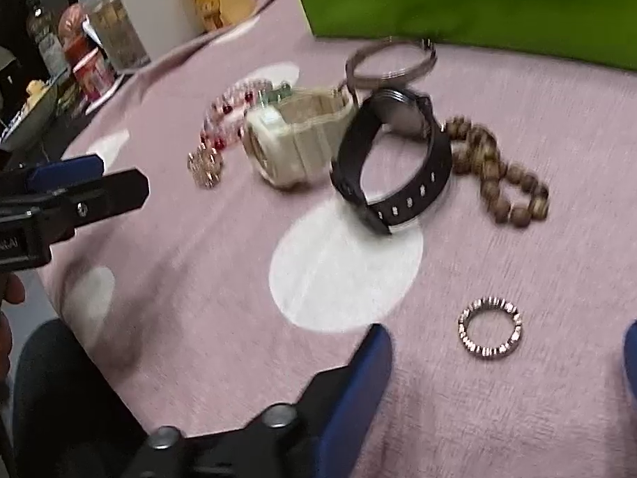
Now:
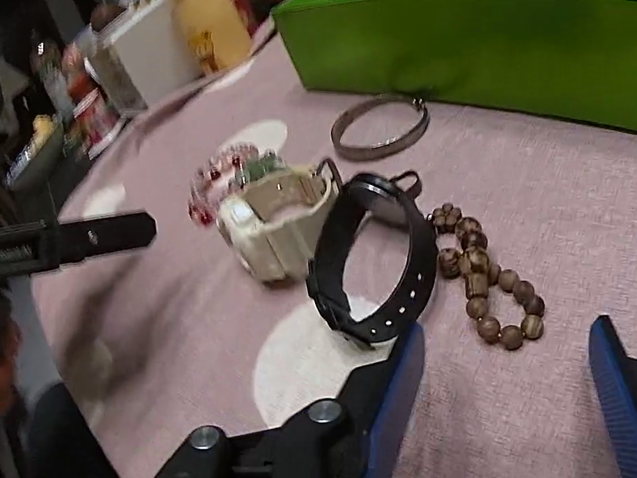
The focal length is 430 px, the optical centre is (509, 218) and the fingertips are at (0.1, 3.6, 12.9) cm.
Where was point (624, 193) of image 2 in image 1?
[614, 114]
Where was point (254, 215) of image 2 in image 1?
[283, 120]
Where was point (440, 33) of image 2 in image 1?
out of view
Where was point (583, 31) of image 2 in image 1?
out of view
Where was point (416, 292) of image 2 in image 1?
[436, 175]
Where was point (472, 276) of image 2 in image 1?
[485, 165]
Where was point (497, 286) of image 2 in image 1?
[505, 179]
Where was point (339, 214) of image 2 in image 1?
[360, 124]
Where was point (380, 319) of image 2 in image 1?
[402, 198]
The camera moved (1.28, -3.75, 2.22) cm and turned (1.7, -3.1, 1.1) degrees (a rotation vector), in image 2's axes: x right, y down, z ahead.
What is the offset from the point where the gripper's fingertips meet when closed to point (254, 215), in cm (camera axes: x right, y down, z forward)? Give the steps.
Same point in image 1: (283, 120)
Lens distortion: too large to triangulate
Depth ≈ 16.1 cm
Right of the camera ≈ -10.9 cm
Down from the camera ≈ -0.1 cm
From the fingertips = (right, down, depth) - fingertips = (-10.9, -0.1, 16.1) - (0.1, 3.6, 12.9) = (-11.0, -3.7, 3.2) cm
Between the fingers? no
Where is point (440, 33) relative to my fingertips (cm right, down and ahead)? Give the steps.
Same point in image 1: out of view, so can't triangulate
Depth ≈ 21.3 cm
Right of the camera ≈ -3.7 cm
Down from the camera ≈ -9.9 cm
From the fingertips = (right, down, depth) - fingertips = (-3.7, -9.9, 21.3) - (0.1, 3.6, 12.9) = (-3.8, -13.5, 8.4) cm
Between the fingers? no
